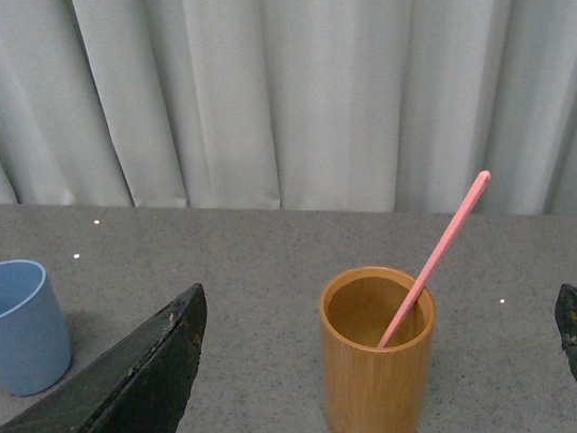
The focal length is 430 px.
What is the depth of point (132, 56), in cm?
51.7
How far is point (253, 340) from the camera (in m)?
0.432
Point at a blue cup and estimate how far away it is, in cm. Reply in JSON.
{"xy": [31, 333], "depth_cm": 35.8}
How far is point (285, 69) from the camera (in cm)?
55.4
